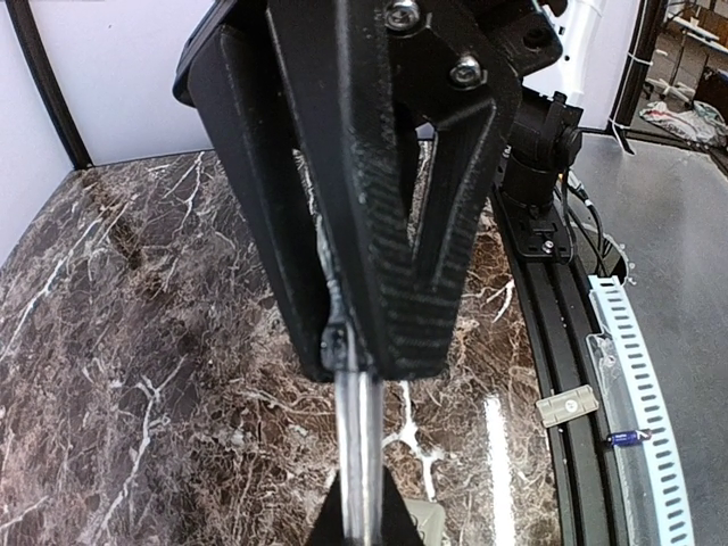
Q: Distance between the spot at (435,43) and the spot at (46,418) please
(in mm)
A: around 429 mm
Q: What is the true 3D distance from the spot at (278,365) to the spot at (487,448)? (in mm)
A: around 184 mm
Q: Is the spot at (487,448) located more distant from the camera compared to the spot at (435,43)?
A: yes
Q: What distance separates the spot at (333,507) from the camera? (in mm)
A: around 69 mm
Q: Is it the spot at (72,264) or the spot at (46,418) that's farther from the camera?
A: the spot at (72,264)
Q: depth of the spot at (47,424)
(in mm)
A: around 278 mm
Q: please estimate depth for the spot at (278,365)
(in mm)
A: around 322 mm
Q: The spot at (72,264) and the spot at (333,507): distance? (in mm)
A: around 510 mm
